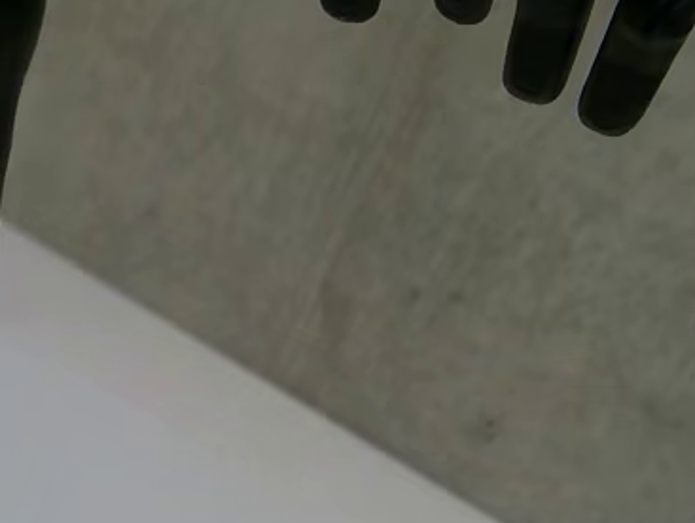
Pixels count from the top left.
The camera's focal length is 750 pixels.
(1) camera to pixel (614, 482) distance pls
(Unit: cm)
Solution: I'd estimate 64.2cm.
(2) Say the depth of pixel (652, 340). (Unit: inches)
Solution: 24.7in, roughly.
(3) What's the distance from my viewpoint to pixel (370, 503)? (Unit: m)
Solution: Looks like 0.626m.
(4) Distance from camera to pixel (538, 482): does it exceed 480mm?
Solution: yes
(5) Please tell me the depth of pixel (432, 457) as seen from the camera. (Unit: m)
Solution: Estimated at 0.704m.
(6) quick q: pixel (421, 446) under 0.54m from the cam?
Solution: no
